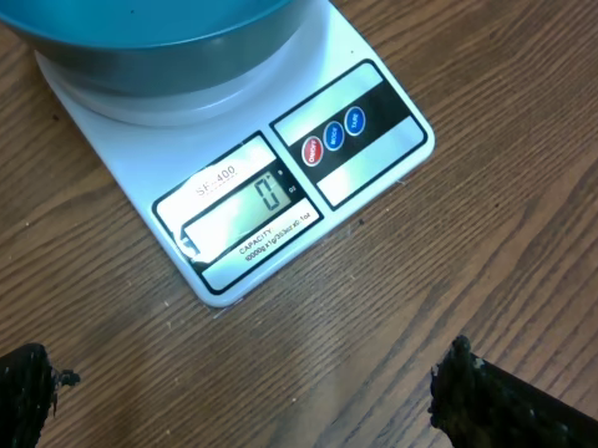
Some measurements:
Where do I need to move, side to side and up and down, to be pointing at the scale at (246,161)? In centimeters, please.
=> 0.3 left, 1.1 up
tool tip to the display at (254,203), distance please
In centimeters, please. Leave out the unit.
=> 11.6
Is the scale still farther away than 30 cm along the line the tool tip is pointing? Write 1 for yes and 0 for no.
=> 0
